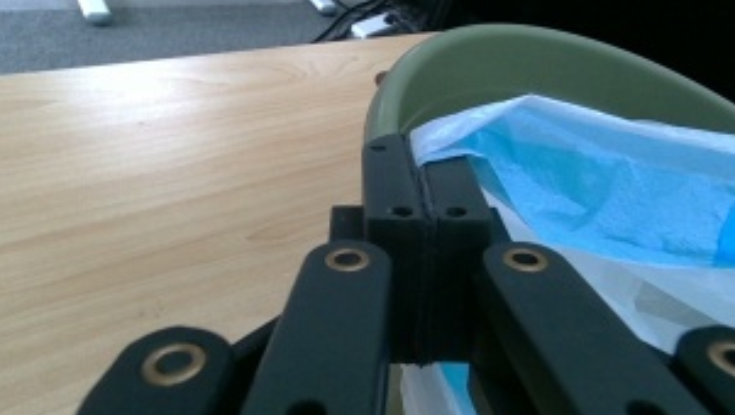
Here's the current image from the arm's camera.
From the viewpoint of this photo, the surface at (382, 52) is 0.581m away.
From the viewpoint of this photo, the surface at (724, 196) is 0.155m away.
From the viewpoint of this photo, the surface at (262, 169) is 0.410m away.
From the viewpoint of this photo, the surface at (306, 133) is 0.454m away.
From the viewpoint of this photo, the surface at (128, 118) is 0.407m away.
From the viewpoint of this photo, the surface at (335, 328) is 0.064m away.
